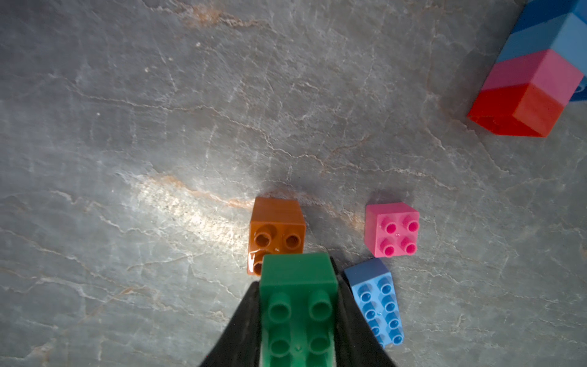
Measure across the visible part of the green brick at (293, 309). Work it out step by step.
Actual size ≈ 2.9 cm
Opposite edges: (261, 309), (335, 309)
Size in pixels = 335 - 261 = 74 px
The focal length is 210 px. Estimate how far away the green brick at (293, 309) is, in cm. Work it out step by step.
Distance from the camera = focal length * actual size / size in pixels = 210 * 2.9 / 74 = 8.2 cm
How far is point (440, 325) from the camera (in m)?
0.198
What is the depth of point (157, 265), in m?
0.151
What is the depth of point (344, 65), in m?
0.135
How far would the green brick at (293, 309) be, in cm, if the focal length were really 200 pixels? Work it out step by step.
Distance from the camera = focal length * actual size / size in pixels = 200 * 2.9 / 74 = 7.8 cm
